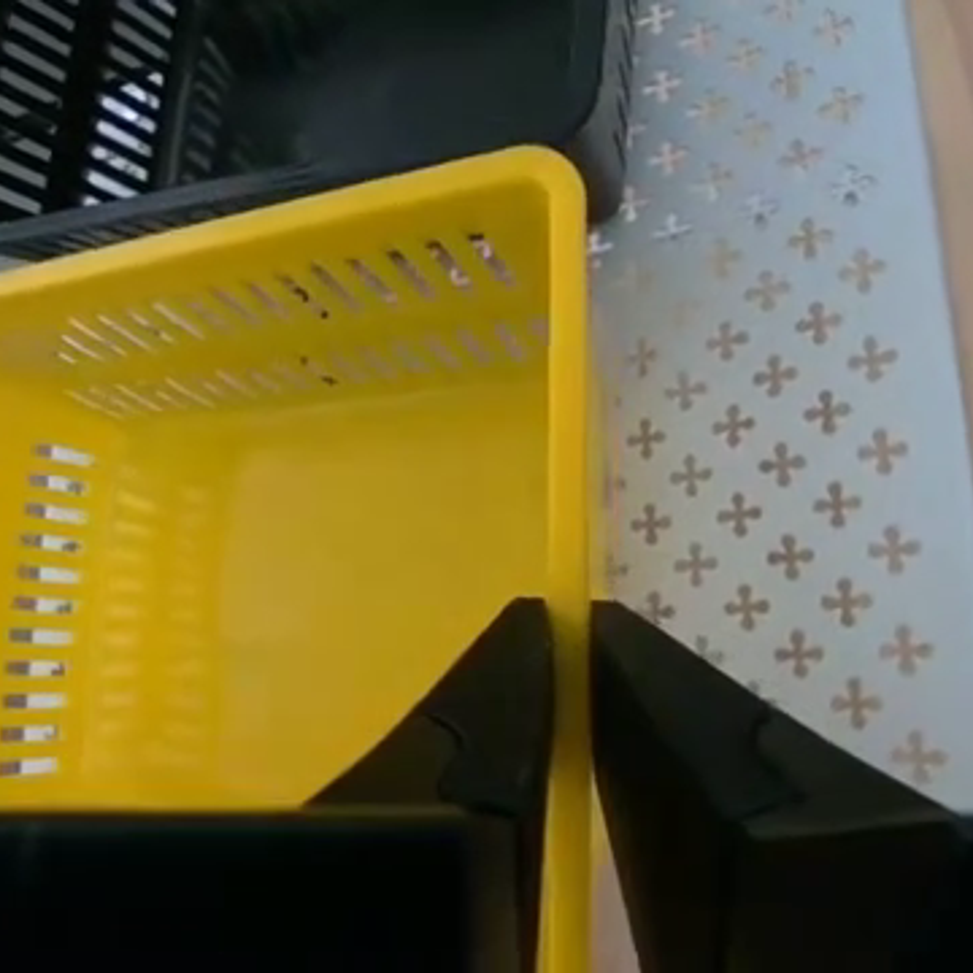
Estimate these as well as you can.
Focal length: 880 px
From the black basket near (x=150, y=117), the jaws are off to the right as seen in the photo.
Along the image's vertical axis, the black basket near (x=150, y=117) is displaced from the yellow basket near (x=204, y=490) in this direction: up.
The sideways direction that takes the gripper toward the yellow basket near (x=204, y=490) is left.
